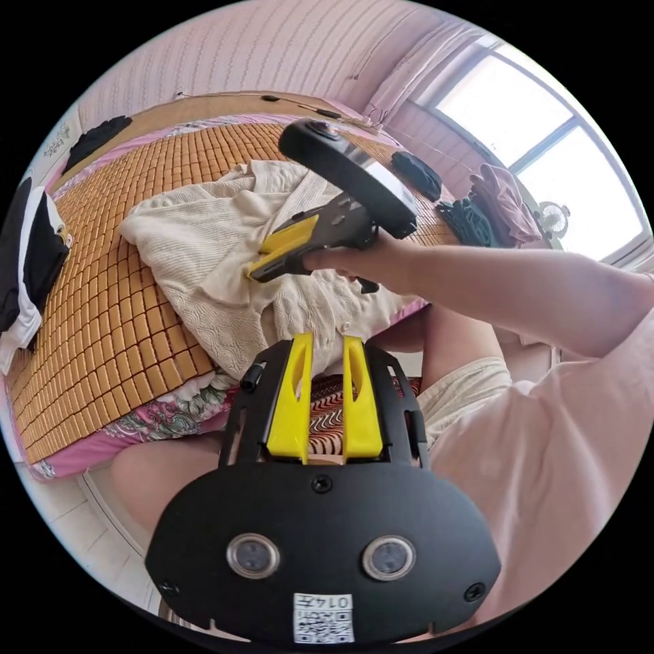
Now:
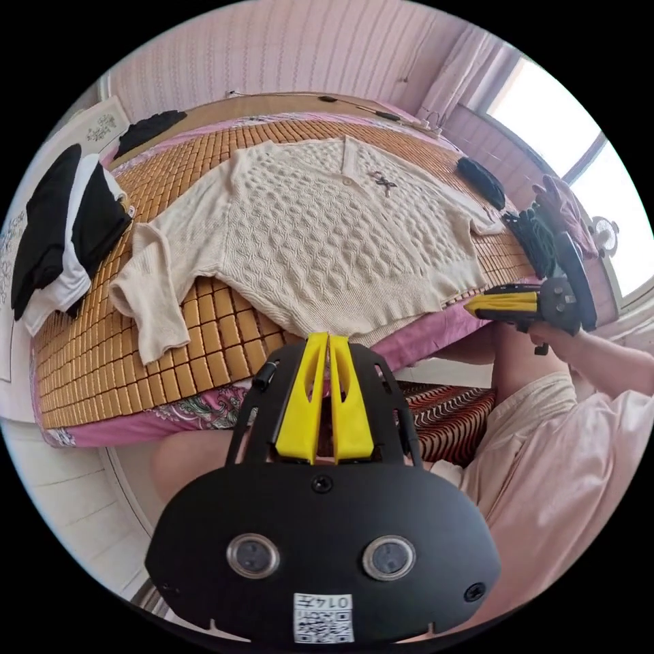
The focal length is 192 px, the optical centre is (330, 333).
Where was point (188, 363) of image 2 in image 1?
[124, 382]
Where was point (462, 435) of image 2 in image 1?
hidden
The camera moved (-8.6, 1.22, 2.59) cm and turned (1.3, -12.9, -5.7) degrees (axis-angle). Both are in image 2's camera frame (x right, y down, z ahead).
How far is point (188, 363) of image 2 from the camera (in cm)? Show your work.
Match in image 1: (124, 382)
Lens distortion: too large to triangulate
Depth by eye ≈ 21.8 cm
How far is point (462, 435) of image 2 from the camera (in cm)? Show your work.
Match in image 1: hidden, so can't triangulate
Depth by eye ≈ 25.2 cm
